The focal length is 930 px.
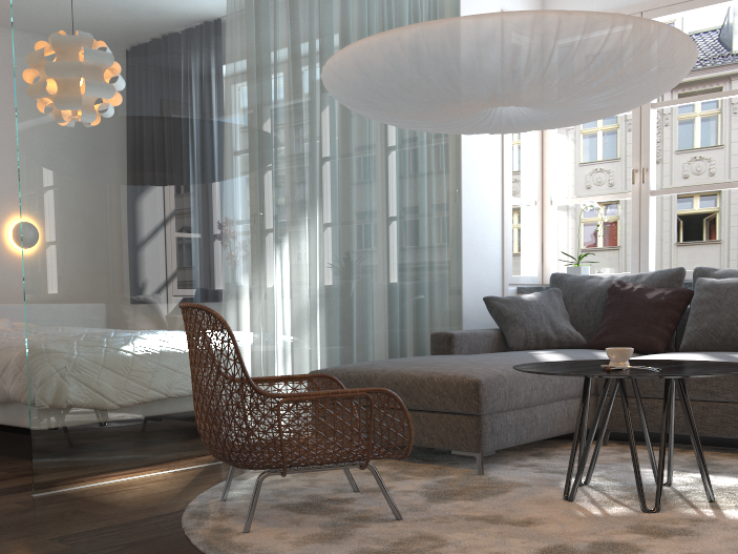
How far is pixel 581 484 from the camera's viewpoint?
3438mm

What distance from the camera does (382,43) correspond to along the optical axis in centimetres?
334

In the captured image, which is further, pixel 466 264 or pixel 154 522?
pixel 466 264

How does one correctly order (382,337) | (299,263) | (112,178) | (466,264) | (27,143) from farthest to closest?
(466,264), (382,337), (299,263), (112,178), (27,143)

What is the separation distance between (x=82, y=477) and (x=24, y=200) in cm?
109

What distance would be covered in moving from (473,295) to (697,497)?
2.67 meters

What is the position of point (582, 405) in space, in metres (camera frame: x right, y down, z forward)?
(0.75, 0.45, 3.27)

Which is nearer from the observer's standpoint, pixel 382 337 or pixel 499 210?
pixel 382 337

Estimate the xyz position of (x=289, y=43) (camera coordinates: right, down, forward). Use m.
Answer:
(-0.38, -1.11, 4.59)

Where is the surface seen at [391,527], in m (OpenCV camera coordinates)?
(0.07, 0.78, 2.83)

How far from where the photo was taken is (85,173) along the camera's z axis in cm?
369

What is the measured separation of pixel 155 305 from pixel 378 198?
159 centimetres

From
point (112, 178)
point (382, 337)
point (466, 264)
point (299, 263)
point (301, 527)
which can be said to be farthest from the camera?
point (466, 264)

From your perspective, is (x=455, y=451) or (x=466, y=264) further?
(x=466, y=264)

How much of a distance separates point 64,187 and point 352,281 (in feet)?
5.60

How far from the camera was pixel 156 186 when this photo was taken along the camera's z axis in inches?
155

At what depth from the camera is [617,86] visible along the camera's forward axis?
3.52 metres

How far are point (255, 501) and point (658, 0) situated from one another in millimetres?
4426

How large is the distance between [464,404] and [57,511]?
1617mm

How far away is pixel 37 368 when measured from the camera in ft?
11.4

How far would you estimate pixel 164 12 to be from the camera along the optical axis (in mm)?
4026

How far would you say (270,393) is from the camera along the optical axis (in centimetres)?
272

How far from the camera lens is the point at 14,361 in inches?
167
